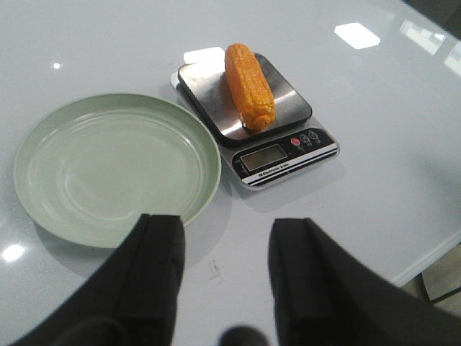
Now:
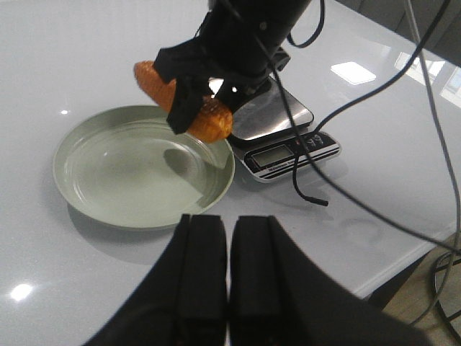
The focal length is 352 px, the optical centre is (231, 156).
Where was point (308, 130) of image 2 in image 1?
[305, 126]
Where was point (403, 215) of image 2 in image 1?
[401, 226]
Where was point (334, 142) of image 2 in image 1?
[332, 141]
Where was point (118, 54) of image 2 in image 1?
[98, 26]
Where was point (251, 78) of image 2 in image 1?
moved
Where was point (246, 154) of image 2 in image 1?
[235, 155]
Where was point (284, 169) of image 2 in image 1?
[276, 174]
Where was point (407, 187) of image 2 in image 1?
[407, 192]
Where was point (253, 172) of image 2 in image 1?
[241, 178]
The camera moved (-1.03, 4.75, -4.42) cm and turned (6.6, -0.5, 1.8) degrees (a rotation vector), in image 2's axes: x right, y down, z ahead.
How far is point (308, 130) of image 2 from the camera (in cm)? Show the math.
Same point in image 1: (305, 126)
Lens distortion: small
Corrected for the turn = (305, 126) rotated by (-6.6, 0.5, -1.8) degrees = (308, 164)
Parallax in y = 164 - 130 = 34 px
Pixels from centre = 164 - 156 = 8 px
Depth = (focal length × move down - pixels from centre × move ahead) / parallax = (352 × 4.75 - 8 × (-4.42)) / 34 = (1672 - (-35.36)) / 34 = 1707.36 / 34 = 50.2 cm
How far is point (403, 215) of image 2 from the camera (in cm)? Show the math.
Same point in image 1: (401, 226)
Lens distortion: small
Corrected for the turn = (401, 226) rotated by (-6.6, 0.5, -1.8) degrees = (413, 264)
Parallax in y = 264 - 215 = 49 px
Pixels from centre = 264 - 156 = 108 px
Depth = (focal length × move down - pixels from centre × move ahead) / parallax = (352 × 4.75 - 108 × (-4.42)) / 49 = (1672 - (-477.36)) / 49 = 2149.36 / 49 = 43.9 cm
